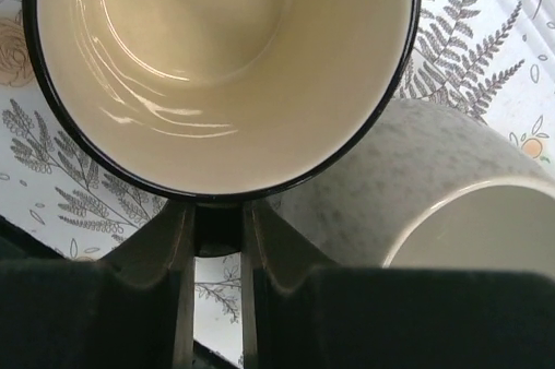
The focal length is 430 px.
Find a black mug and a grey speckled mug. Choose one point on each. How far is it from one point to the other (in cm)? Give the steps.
Black mug: pixel (215, 30), depth ≈ 12.6 cm
Grey speckled mug: pixel (444, 194), depth ≈ 12.0 cm
Offset in the image plane ≈ 8.0 cm
Depth offset = 12.6 − 12.0 = 0.6 cm
Distance = √(offset in the image plane² + depth offset²) = √(8.0² + 0.6²) = 8.0 cm
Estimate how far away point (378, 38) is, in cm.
10.8
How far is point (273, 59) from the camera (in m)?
0.128
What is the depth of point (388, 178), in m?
0.133
